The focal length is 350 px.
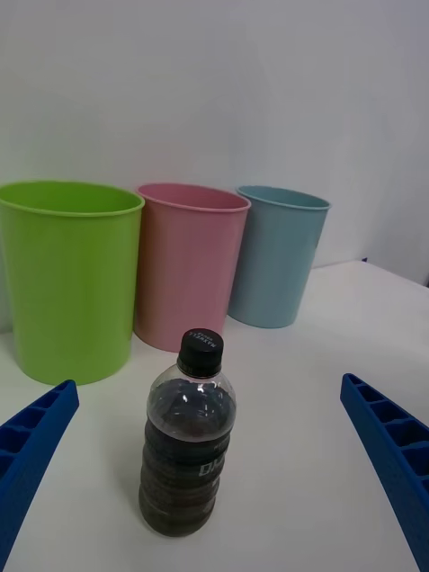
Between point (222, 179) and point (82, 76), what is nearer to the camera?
point (82, 76)

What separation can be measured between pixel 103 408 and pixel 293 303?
0.360m

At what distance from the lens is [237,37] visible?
528 millimetres

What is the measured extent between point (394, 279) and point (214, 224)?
2.340 ft

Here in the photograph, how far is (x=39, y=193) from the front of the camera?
444mm

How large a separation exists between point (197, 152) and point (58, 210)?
237mm

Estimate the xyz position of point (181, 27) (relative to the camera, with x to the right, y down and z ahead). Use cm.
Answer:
(-4.5, -35.2, 47.8)

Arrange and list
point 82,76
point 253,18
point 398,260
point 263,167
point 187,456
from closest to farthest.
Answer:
point 187,456
point 82,76
point 253,18
point 263,167
point 398,260

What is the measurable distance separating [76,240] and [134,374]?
20.4 cm

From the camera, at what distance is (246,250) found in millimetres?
579

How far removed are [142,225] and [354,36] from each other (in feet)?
1.815

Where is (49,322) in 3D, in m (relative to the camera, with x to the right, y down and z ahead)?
(-0.185, 0.041, 0.393)

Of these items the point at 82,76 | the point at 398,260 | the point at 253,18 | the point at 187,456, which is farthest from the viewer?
the point at 398,260

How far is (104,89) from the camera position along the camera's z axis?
45.4 centimetres

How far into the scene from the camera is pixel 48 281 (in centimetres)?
37.1

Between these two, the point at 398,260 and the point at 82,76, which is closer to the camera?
the point at 82,76

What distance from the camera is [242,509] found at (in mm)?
318

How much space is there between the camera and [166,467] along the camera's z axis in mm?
258

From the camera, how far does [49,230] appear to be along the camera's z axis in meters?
0.342

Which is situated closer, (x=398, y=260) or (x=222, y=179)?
(x=222, y=179)

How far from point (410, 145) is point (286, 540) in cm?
98.9

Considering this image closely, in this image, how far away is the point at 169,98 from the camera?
0.507 metres

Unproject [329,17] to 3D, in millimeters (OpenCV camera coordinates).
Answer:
(197, -460, 603)
